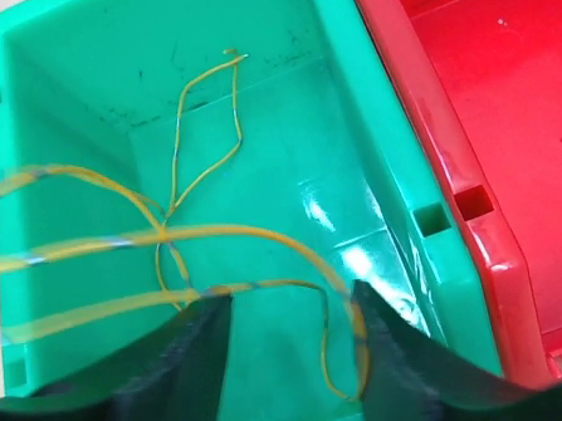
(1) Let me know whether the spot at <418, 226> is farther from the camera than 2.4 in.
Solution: yes
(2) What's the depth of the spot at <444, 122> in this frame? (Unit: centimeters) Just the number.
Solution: 11.9
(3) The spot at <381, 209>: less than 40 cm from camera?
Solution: yes
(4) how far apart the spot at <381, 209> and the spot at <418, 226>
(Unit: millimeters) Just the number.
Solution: 79
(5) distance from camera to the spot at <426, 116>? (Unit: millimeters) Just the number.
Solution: 120
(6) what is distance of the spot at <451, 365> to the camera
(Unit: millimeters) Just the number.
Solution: 82
